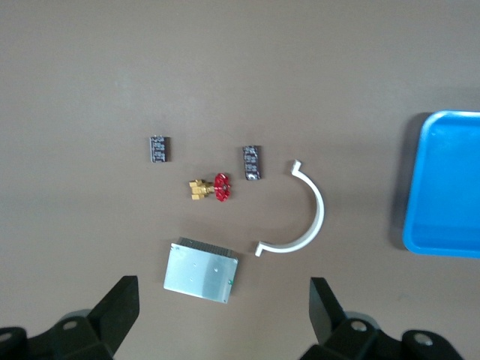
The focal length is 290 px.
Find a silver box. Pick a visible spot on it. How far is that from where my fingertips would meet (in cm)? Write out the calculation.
Where the fingertips would meet: at (224, 293), depth ≈ 16.4 cm
Silver box: at (200, 268), depth ≈ 55.5 cm
Forward = object depth - fingertip depth = 55.5 - 16.4 = 39.1 cm
Right of the fingertips ≈ -6.9 cm
Down from the fingertips ≈ 10.0 cm
Total distance = sqrt(forward^2 + right^2 + down^2) = sqrt(39.1^2 + (-6.9)^2 + 10.0^2) = 40.9 cm
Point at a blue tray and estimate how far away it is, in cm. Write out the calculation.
Position in the image: (442, 221)
Edge pixels: (441, 111), (441, 254)
Size in the image = 254 - 111 = 143 px
True size ≈ 26.2 cm
Depth = focal length * true size / size in the image = 290 * 26.2 / 143 = 53.1 cm
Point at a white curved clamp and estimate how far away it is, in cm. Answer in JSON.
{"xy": [304, 240], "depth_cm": 55.2}
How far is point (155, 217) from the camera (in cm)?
57.6
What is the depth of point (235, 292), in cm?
60.1
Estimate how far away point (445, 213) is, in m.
0.552
